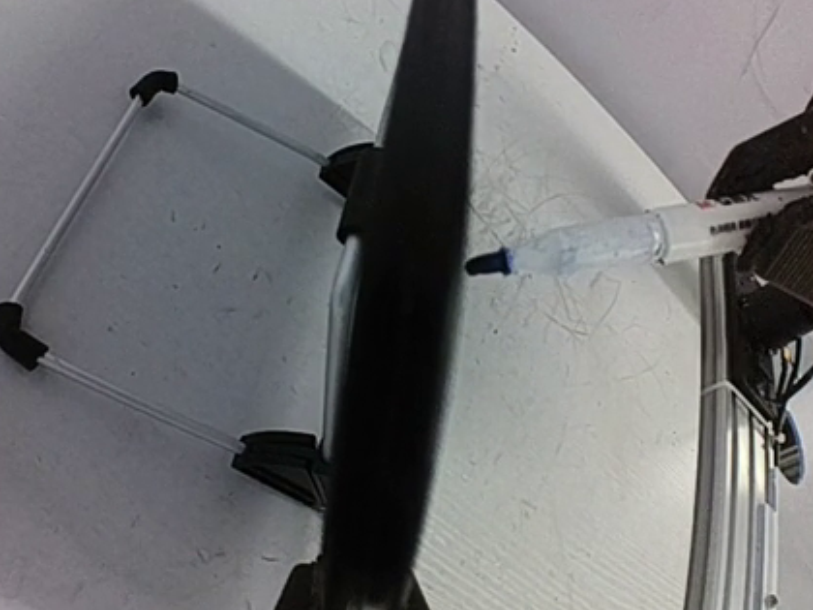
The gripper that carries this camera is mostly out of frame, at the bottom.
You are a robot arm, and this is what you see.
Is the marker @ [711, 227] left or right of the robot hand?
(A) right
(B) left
(A) right
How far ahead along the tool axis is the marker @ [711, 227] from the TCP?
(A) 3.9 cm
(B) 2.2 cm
(A) 3.9 cm
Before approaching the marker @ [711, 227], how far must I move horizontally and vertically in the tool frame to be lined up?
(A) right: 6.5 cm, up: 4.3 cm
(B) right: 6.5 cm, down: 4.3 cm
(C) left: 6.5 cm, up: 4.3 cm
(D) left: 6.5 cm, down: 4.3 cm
(A) right: 6.5 cm, up: 4.3 cm
